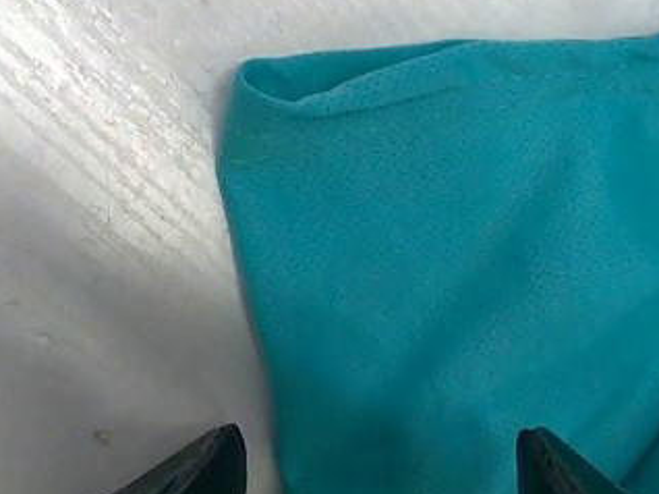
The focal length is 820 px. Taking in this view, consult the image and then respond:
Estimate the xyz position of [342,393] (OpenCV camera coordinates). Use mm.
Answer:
(3, 28, 157)

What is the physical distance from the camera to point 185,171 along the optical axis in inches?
5.77

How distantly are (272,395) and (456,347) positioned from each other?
0.04m

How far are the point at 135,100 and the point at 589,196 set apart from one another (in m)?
0.09

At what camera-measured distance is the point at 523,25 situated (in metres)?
0.17

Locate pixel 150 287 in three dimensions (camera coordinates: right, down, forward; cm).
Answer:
(-3.1, 0.7, 14.5)

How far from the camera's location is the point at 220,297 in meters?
0.15

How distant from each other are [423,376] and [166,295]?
0.05 m

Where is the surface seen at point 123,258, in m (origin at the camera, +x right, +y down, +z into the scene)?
(-0.035, 0.002, 0.143)

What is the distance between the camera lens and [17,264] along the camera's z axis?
0.14m

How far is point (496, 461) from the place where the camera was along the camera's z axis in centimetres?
16.4

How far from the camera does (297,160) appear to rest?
15.1cm

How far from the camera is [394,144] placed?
0.16 meters

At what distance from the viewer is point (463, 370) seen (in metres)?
0.16

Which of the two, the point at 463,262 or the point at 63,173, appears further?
the point at 463,262

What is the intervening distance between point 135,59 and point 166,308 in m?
0.04

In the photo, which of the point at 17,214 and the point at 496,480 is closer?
the point at 17,214

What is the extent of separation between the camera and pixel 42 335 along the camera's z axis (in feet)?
0.46

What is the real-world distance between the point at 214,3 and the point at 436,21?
0.141ft

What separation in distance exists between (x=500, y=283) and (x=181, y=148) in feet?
0.22
